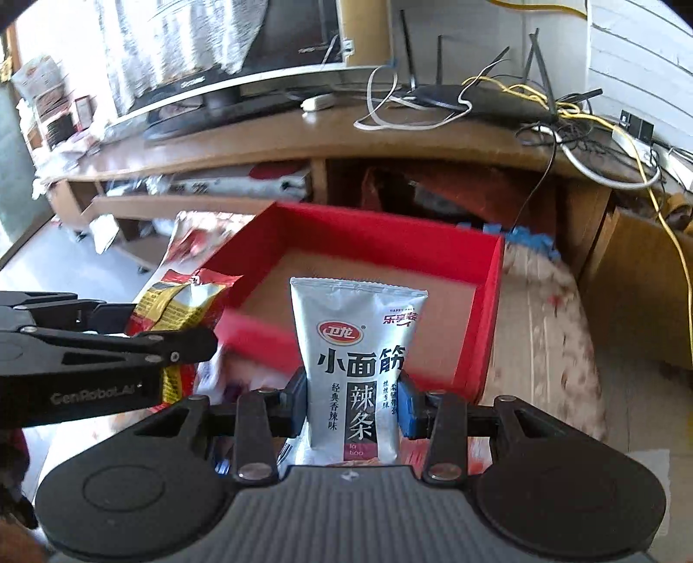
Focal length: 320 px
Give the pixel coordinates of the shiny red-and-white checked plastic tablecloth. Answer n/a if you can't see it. n/a
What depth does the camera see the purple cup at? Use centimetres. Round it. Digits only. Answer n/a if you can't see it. n/a
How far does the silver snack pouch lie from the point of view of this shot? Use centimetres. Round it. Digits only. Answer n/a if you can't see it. 13
